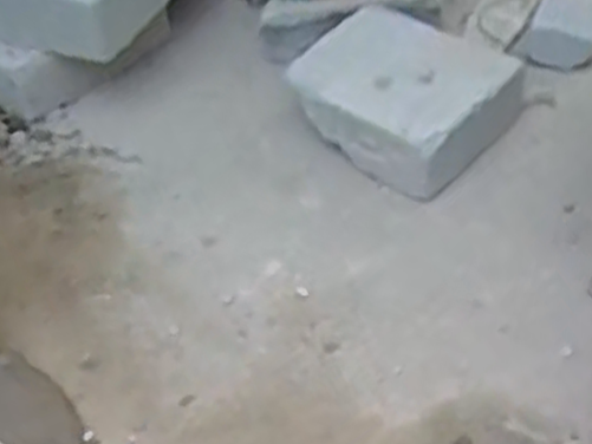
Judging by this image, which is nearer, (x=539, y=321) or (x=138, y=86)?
(x=539, y=321)

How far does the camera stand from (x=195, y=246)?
90.3cm

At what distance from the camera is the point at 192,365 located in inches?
30.89

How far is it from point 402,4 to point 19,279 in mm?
508

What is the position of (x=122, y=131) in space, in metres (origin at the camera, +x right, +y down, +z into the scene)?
(-0.192, -0.100, 1.020)

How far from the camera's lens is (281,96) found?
1.016 metres

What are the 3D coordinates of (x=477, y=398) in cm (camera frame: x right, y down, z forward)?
(14.9, 14.4, 73.1)

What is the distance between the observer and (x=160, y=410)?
75.0 cm

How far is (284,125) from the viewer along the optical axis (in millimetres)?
999

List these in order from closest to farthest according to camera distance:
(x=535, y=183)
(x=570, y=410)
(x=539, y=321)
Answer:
(x=570, y=410) → (x=539, y=321) → (x=535, y=183)

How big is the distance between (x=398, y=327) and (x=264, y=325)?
0.394 ft

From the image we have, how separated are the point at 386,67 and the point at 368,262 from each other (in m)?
0.214

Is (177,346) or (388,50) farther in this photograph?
(388,50)

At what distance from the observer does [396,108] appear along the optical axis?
89.5 centimetres

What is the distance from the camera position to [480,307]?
0.797 metres

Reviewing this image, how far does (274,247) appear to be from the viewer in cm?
88.7

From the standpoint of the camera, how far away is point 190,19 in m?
1.132

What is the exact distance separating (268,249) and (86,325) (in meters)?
0.185

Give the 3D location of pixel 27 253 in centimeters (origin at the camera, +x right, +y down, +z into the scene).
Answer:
(-26.2, 3.1, 90.0)

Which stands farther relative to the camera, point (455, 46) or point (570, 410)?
point (455, 46)

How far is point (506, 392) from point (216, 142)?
1.461ft

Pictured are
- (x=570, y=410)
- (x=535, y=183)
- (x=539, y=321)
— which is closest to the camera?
(x=570, y=410)

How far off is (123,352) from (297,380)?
16.1 cm
